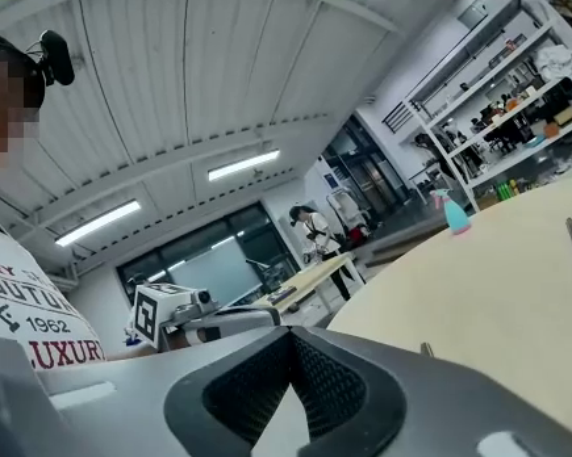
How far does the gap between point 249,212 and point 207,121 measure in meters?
2.437

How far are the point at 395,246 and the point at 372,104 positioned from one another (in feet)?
12.570

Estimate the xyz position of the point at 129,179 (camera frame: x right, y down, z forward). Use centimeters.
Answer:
(-177.4, -54.4, 188.6)

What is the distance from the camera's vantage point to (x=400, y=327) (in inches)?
16.24

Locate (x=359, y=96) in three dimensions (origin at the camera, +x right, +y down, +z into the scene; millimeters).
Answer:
(1063, -1919, 2447)

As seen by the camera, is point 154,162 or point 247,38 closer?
point 247,38

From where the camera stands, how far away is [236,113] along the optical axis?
2.113 m

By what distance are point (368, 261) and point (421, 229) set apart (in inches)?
46.51

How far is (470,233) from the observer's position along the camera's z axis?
54.8cm

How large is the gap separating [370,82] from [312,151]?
1.801 m

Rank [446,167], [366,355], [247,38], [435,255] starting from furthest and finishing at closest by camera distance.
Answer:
1. [446,167]
2. [247,38]
3. [435,255]
4. [366,355]

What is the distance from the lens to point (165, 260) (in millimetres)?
3623

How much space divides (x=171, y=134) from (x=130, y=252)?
2671mm

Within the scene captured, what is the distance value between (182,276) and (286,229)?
91.25 inches

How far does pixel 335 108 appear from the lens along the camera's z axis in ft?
9.409

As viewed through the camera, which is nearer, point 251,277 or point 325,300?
point 325,300

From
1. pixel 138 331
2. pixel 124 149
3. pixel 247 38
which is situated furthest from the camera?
pixel 124 149

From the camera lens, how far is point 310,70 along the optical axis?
6.345 ft

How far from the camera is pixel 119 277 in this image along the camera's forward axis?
3.183 meters

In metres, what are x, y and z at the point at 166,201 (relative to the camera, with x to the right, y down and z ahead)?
(-1.963, -0.431, 2.971)

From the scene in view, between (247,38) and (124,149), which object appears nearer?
(247,38)

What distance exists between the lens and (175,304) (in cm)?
21.5

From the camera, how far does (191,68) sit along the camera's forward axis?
1318 millimetres
